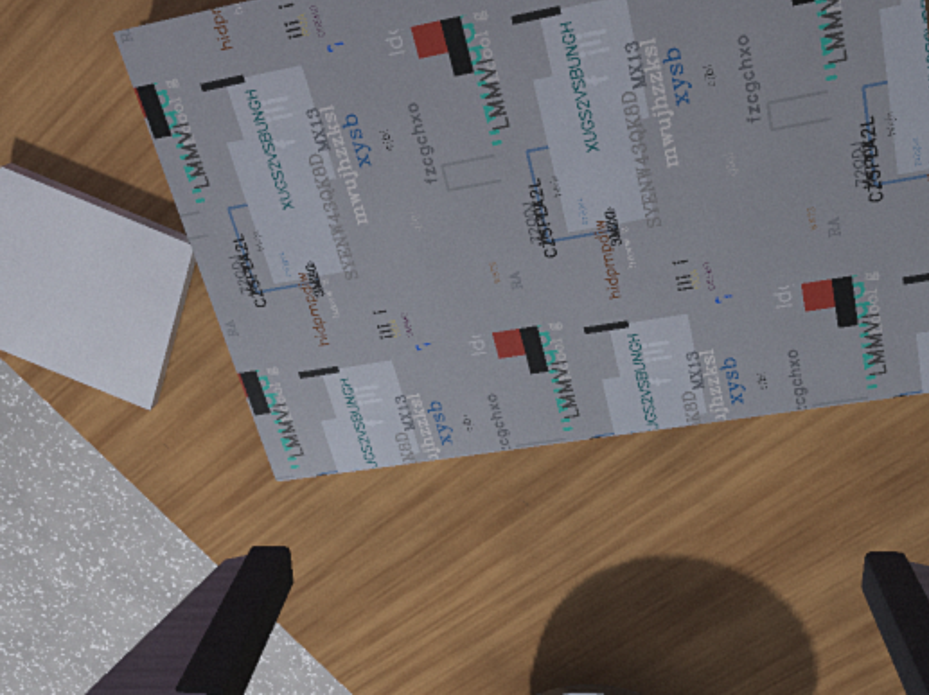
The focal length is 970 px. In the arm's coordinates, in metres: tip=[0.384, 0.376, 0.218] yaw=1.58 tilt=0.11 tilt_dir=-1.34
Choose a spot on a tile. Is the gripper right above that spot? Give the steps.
Tile: at (88, 286)
Where the gripper would land: (637, 210)
Offset right in the picture ≈ -0.200 m
Offset up in the picture ≈ -0.040 m
Picture right, in the arm's axes = (cos(yaw), sin(yaw)) = (cos(1.58), sin(1.58)) = (-0.009, 1.000)
Picture up, in the arm's axes = (-sin(yaw), cos(yaw)) = (-1.000, -0.009)
Move = offset right × picture right + offset up × picture up = -0.200 × (-0.009, 1.000) + (-0.040) × (-1.000, -0.009) = (0.042, -0.200) m
Target = tip + move = (0.384, 0.376) + (0.042, -0.200) = (0.426, 0.176) m
Distance to move = √(0.042² + (-0.200)²) = 0.204 m
Lined up (within 0.02 m)? 0.204 ≥ 0.02, so no
